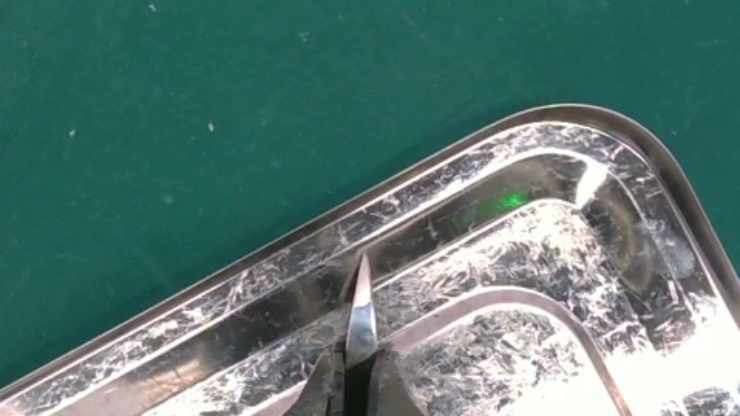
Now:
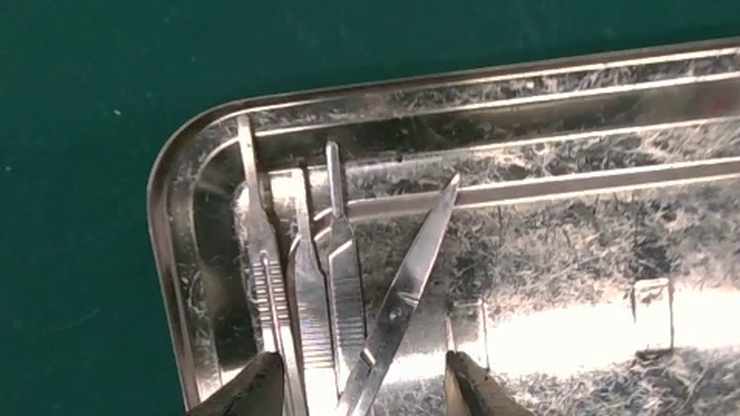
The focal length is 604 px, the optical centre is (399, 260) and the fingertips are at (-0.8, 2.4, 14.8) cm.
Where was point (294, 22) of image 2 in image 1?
out of view
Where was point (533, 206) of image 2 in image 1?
out of view
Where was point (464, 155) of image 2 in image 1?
out of view
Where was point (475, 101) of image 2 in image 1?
[119, 367]
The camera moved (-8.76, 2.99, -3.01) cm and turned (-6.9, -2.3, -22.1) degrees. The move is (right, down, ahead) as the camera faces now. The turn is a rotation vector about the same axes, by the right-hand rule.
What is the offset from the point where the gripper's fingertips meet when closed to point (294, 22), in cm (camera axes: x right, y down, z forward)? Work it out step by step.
Same point in image 1: out of view, so can't triangulate
Depth by eye ≈ 18.2 cm
Right of the camera = (x − centre x) × depth ÷ focal length = (294 − 399) × 18.2 ÷ 604 = -3.2 cm
Down from the camera = (y − centre y) × depth ÷ focal length = (22 − 260) × 18.2 ÷ 604 = -7.2 cm
Offset = (right, down, depth) − fingertips = (-3.2, -7.2, 18.2) − (-0.8, 2.4, 14.8) = (-2.4, -9.6, 3.4) cm
Is that point where the fingertips would close? no
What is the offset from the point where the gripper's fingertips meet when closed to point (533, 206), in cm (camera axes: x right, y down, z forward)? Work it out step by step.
Same point in image 1: out of view, so can't triangulate
Depth by eye ≈ 19.0 cm
Right of the camera = (x − centre x) × depth ÷ focal length = (533 − 399) × 19.0 ÷ 604 = 4.2 cm
Down from the camera = (y − centre y) × depth ÷ focal length = (206 − 260) × 19.0 ÷ 604 = -1.7 cm
Offset = (right, down, depth) − fingertips = (4.2, -1.7, 19.0) − (-0.8, 2.4, 14.8) = (5.0, -4.1, 4.2) cm
Is that point where the fingertips would close? no
